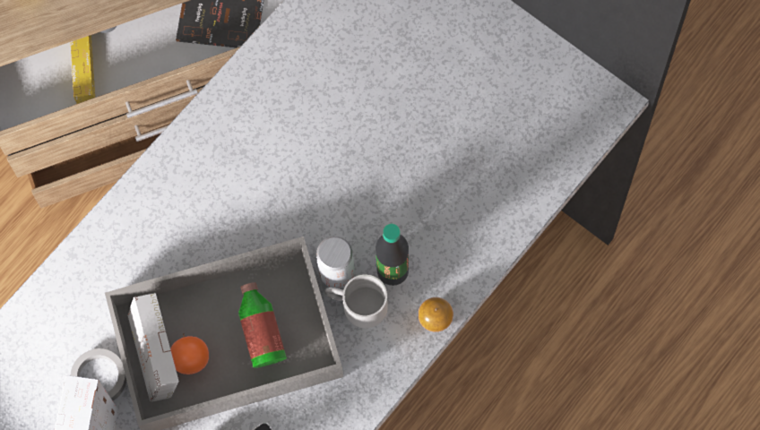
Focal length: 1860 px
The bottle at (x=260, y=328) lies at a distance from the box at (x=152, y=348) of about 0.6ft.
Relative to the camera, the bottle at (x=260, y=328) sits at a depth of 11.1ft.
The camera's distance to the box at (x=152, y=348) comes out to 11.0ft.
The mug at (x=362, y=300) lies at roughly 11.4ft from the camera.
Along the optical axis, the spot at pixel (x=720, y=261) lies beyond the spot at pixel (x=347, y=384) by 3.3ft.
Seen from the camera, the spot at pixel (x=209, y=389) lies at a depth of 11.2ft.
